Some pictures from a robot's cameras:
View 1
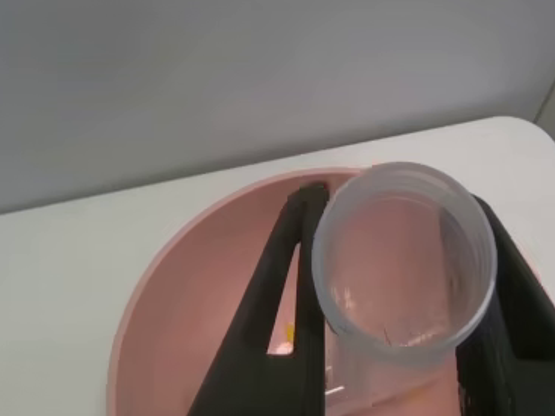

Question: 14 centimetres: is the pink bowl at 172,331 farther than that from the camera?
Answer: yes

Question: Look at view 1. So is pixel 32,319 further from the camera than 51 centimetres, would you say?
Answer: no

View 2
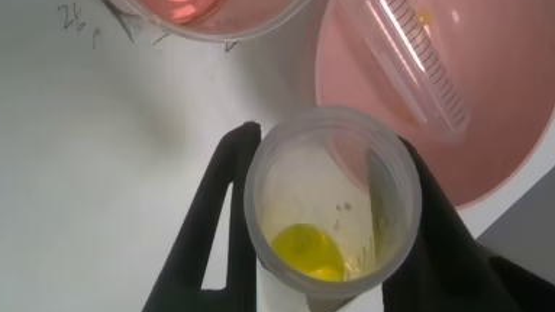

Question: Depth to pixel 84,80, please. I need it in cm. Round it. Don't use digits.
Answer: twenty-three centimetres

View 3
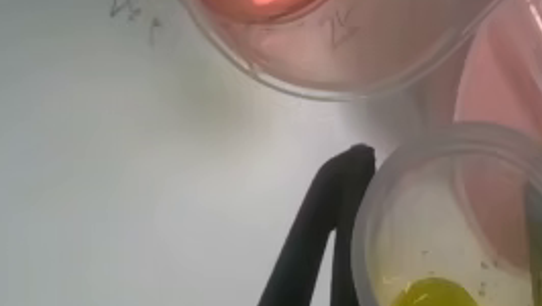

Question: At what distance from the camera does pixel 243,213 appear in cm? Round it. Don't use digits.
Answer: twenty-eight centimetres

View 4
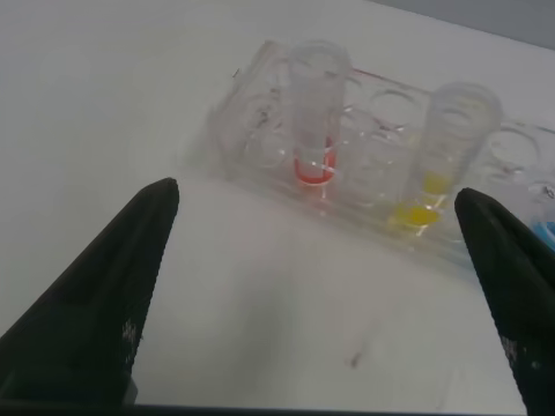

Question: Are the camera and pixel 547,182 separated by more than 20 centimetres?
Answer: yes

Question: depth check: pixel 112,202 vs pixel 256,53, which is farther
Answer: pixel 256,53

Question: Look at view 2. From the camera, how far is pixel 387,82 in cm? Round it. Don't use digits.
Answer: twenty-eight centimetres

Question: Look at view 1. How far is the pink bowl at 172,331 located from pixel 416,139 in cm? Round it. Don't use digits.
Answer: nineteen centimetres

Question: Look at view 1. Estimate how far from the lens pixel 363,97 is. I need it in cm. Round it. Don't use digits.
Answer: twenty-seven centimetres

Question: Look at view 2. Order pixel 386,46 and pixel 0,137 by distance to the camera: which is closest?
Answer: pixel 0,137

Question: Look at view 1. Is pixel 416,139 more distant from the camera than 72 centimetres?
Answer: no

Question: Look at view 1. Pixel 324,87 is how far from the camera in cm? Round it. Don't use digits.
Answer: twenty-six centimetres

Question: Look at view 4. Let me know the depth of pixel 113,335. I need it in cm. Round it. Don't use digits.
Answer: eight centimetres

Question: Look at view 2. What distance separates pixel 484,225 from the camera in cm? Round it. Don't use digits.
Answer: thirty-six centimetres

